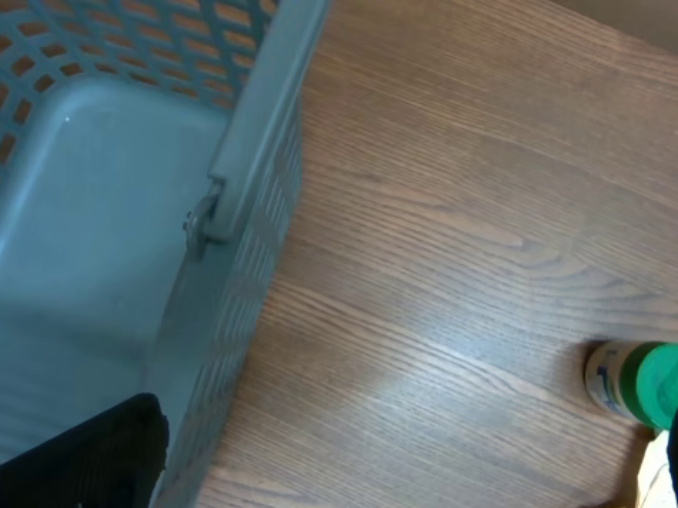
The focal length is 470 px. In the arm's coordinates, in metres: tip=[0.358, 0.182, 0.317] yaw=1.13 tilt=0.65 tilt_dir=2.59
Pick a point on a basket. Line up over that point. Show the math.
Basket: pixel (117, 104)
Where the gripper would land: (361, 363)
Offset right in the image: about -0.231 m
Offset up in the image: about 0.229 m
Image right, in the arm's axes = (cos(yaw), sin(yaw)) = (cos(1.13), sin(1.13)) = (0.427, 0.904)
Image up, in the arm's axes = (-sin(yaw), cos(yaw)) = (-0.904, 0.427)
Move = offset right * image right + offset up * image up = -0.231 * (0.427, 0.904) + 0.229 * (-0.904, 0.427) = (-0.306, -0.111) m
Goal = tip + move = (0.358, 0.182) + (-0.306, -0.111) = (0.052, 0.071) m
Length of the move = sqrt((-0.306)^2 + (-0.111)^2) = 0.326 m
Lined up already (within 0.02 m)? 0.326 >= 0.02, so no
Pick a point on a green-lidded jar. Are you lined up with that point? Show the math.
Green-lidded jar: pixel (641, 373)
Where the gripper would land: (361, 363)
Offset right in the image: about 0.174 m
Offset up in the image: about 0.000 m
Image right, in the arm's axes = (cos(yaw), sin(yaw)) = (cos(1.13), sin(1.13)) = (0.427, 0.904)
Image up, in the arm's axes = (-sin(yaw), cos(yaw)) = (-0.904, 0.427)
Move = offset right * image right + offset up * image up = 0.174 * (0.427, 0.904) + 0.000 * (-0.904, 0.427) = (0.074, 0.157) m
Goal = tip + move = (0.358, 0.182) + (0.074, 0.157) = (0.432, 0.339) m
Length of the move = sqrt(0.074^2 + 0.157^2) = 0.174 m
Lined up (within 0.02 m)? 0.174 >= 0.02, so no
